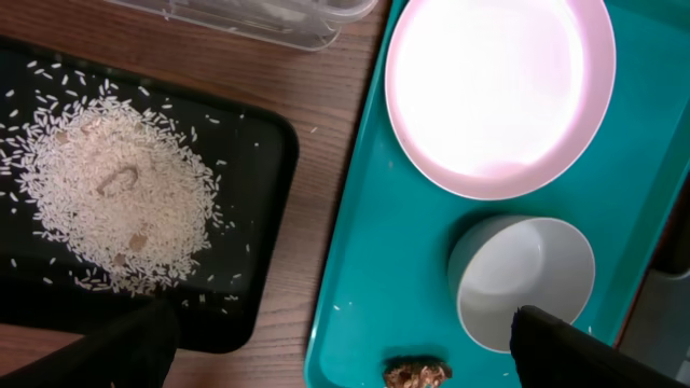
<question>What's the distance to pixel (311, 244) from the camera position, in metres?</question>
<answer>0.298</answer>
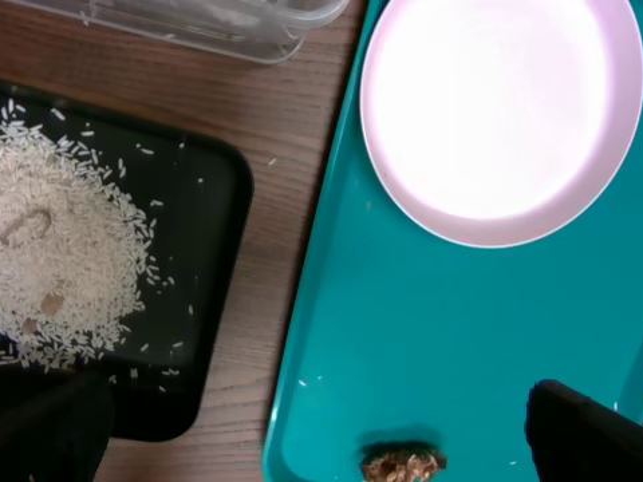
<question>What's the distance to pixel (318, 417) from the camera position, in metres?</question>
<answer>0.320</answer>
